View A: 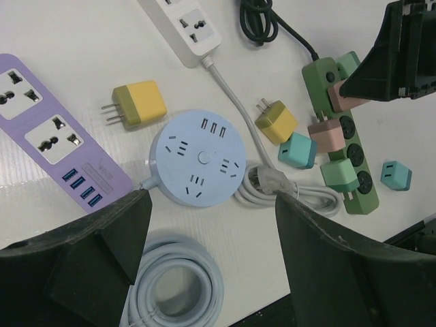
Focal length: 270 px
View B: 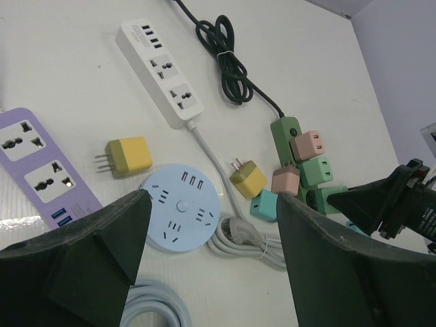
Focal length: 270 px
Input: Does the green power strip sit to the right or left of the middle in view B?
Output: right
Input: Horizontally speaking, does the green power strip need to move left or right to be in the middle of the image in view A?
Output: left
